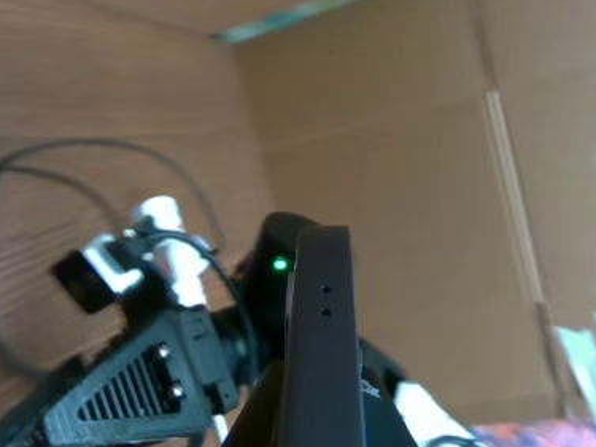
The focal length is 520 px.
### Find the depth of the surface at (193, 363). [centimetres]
approximately 28.2 cm

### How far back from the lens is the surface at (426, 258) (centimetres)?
approximately 92.7 cm

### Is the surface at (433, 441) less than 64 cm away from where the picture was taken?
yes

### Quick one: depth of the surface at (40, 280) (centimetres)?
approximately 50.7 cm

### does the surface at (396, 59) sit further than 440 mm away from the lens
yes

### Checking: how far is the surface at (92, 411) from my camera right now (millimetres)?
approximately 247 mm

